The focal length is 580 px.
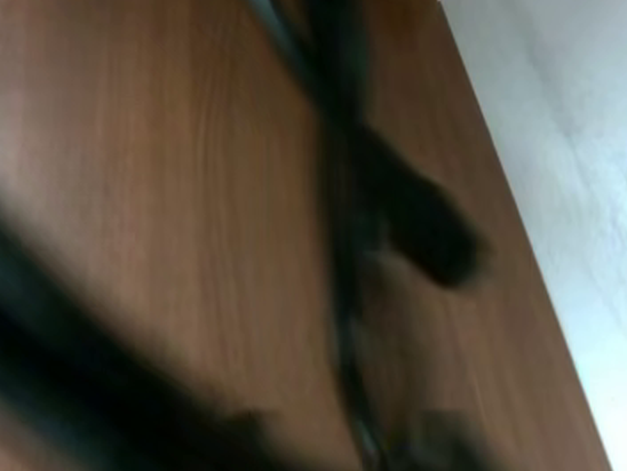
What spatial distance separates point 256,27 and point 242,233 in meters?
0.335

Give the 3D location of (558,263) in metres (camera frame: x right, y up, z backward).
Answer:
(0.306, -0.035, -0.697)

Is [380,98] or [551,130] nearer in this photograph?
[551,130]

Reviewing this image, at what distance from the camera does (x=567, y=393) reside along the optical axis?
0.639m

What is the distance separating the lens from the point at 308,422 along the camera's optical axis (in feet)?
1.756

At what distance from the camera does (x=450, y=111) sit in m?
0.835

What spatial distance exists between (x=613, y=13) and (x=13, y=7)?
2.249ft

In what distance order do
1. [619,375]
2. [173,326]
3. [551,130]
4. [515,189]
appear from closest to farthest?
[173,326] < [619,375] < [551,130] < [515,189]

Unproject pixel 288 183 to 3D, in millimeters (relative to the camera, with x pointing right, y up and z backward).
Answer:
(-27, 60, -672)

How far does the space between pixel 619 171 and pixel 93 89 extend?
59.0 centimetres

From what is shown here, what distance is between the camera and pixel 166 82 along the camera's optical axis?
69.5 centimetres

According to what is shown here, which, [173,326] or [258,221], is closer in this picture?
[173,326]

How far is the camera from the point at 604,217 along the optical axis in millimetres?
628

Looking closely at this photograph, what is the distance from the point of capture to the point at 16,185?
0.570 meters

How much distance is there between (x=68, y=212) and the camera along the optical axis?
0.572 meters

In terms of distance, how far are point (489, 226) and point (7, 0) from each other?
0.639m

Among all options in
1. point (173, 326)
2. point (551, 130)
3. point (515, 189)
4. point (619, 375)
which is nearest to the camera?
point (173, 326)

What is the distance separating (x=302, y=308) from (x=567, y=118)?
1.316 feet

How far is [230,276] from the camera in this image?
0.589 metres

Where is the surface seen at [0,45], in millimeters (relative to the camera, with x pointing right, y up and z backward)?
(-340, 208, -650)

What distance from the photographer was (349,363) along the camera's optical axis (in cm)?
57.9

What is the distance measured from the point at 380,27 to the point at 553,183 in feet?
1.221

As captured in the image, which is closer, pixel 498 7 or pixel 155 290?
pixel 155 290
